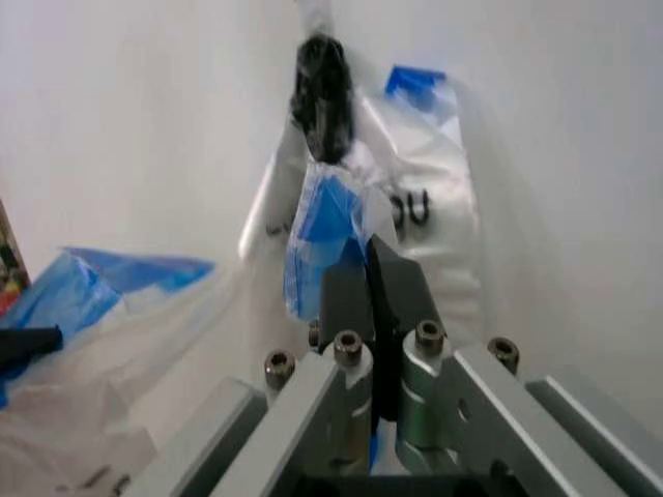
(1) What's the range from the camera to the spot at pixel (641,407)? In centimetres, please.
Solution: 41
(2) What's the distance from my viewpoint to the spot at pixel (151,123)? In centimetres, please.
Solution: 56
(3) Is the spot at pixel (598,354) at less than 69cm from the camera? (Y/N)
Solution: Y.
